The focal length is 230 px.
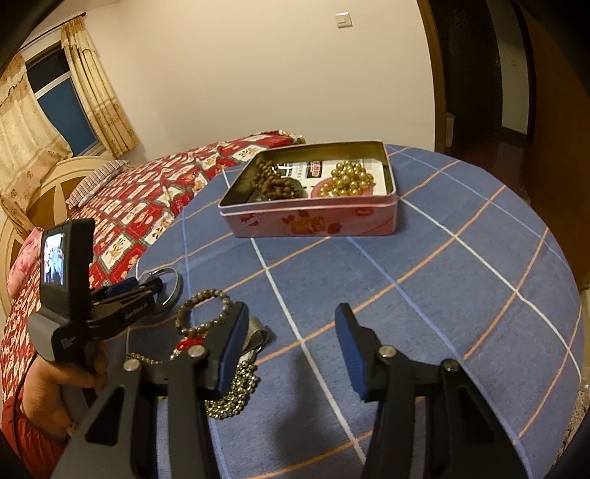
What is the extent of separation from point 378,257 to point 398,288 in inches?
1.57

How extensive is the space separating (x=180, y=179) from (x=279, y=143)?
270mm

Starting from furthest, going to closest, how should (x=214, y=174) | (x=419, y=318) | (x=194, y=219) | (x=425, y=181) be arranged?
(x=214, y=174) > (x=194, y=219) > (x=425, y=181) > (x=419, y=318)

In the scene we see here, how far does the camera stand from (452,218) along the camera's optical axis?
0.20m

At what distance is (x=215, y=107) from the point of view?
58.26 inches

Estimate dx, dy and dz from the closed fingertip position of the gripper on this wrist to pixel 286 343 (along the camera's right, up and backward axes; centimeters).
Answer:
(-0.2, -3.6, -3.7)

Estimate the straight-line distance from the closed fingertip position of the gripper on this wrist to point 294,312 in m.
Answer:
0.06

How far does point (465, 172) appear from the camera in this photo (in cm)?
23.7

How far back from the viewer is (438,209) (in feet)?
0.71

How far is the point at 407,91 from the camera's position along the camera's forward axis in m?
0.87

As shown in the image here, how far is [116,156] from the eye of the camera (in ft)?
4.90

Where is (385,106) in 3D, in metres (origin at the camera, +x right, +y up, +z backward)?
(0.556, 0.829, -1.010)

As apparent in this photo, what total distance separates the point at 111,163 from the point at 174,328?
1.90 meters

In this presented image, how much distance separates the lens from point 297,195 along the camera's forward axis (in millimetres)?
269

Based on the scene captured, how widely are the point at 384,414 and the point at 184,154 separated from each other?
91.9 centimetres

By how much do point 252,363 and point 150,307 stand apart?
109 mm

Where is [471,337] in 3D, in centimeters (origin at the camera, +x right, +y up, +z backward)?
(13.7, -6.4, -11.8)

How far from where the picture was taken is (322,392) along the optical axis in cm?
13.2

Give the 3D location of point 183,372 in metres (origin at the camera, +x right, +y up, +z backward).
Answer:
(-0.035, -0.040, -0.062)

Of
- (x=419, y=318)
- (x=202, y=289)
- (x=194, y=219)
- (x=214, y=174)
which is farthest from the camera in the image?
(x=214, y=174)

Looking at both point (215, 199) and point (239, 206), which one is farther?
point (215, 199)

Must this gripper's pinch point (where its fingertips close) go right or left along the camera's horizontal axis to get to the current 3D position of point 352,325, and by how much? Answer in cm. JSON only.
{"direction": "right", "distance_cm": 2.8}

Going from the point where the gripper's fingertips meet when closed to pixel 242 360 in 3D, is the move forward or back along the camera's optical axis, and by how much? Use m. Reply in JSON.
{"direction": "forward", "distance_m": 0.030}

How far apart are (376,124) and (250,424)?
1445mm

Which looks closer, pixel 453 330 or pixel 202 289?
pixel 453 330

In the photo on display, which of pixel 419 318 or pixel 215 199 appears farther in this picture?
pixel 215 199

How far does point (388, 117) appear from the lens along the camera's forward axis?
41.37 inches
